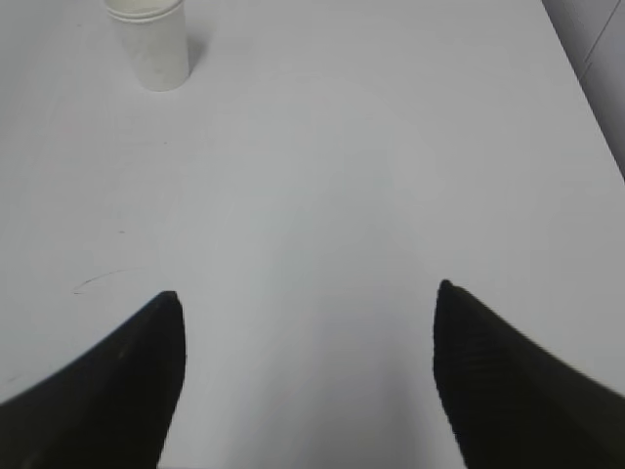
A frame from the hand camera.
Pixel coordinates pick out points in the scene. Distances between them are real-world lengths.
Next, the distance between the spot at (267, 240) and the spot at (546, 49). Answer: 40.0 cm
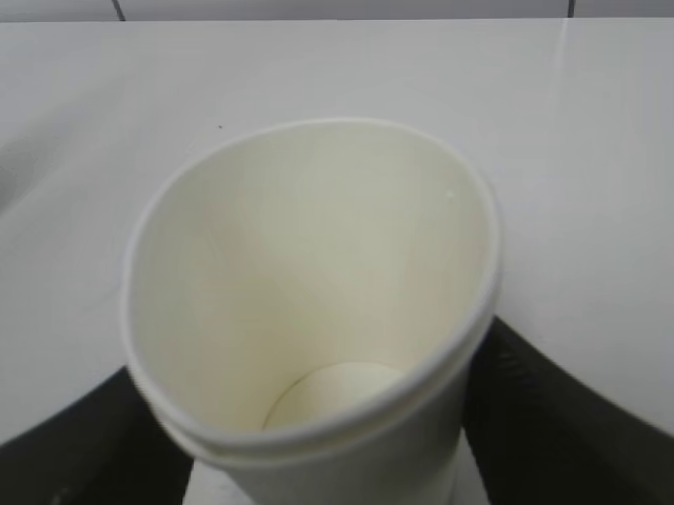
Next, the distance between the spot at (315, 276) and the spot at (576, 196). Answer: 13.4 cm
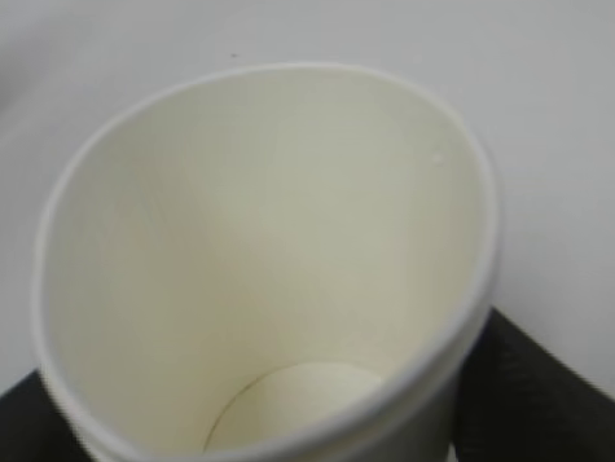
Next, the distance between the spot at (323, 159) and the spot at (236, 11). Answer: 25.1 cm
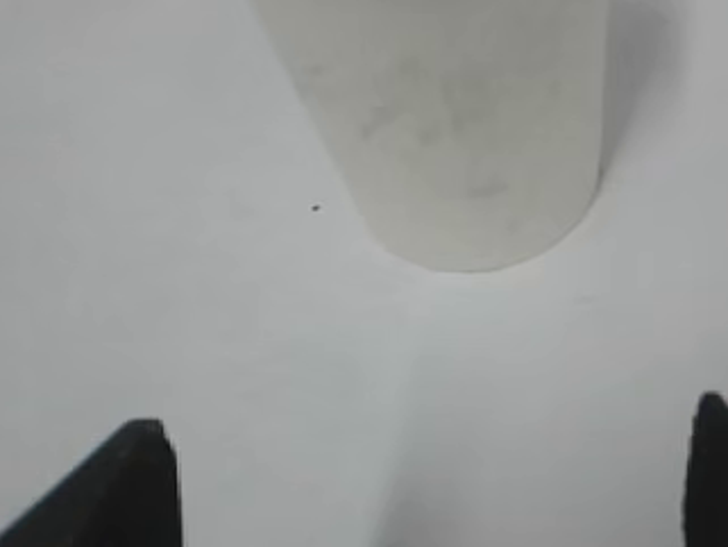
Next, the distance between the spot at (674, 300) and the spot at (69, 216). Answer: 13.9 cm
